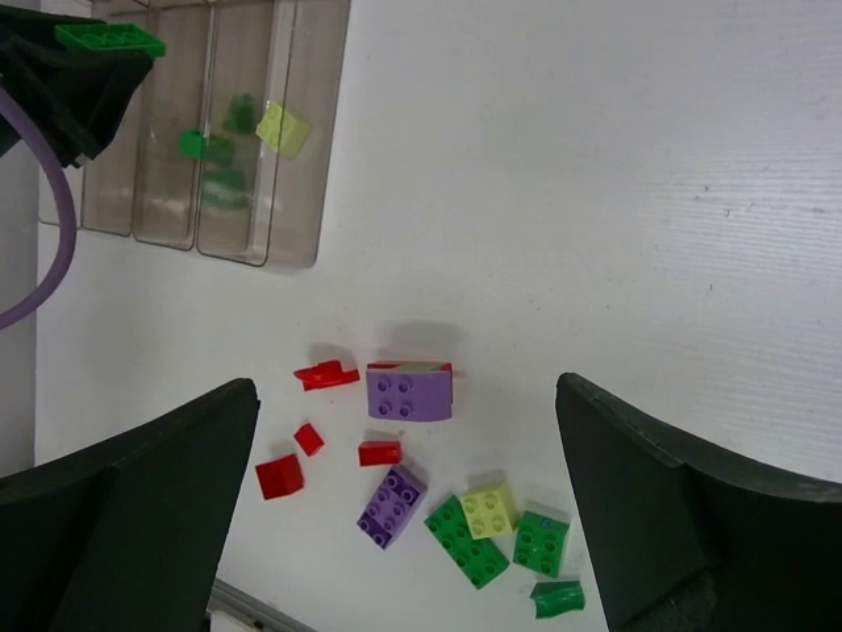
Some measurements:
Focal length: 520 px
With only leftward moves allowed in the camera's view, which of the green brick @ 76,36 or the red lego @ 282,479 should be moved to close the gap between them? The red lego.
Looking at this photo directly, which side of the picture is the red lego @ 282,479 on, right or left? Left.
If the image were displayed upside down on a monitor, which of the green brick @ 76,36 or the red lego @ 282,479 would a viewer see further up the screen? The red lego.
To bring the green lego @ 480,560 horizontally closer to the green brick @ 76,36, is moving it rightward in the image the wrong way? Yes.
